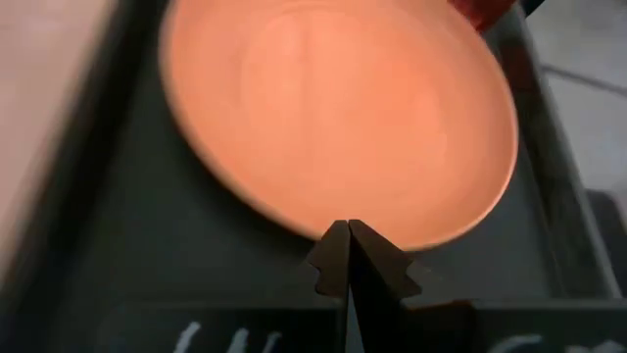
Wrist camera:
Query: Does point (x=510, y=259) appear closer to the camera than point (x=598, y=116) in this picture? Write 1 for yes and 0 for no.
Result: 1
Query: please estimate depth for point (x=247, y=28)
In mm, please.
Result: roughly 212 mm
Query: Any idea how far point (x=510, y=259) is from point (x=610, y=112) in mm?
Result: roughly 2212 mm
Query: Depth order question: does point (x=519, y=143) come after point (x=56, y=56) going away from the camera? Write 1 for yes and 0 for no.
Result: 1
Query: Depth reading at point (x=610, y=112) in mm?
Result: roughly 1759 mm
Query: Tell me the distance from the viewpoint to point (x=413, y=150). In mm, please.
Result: roughly 220 mm
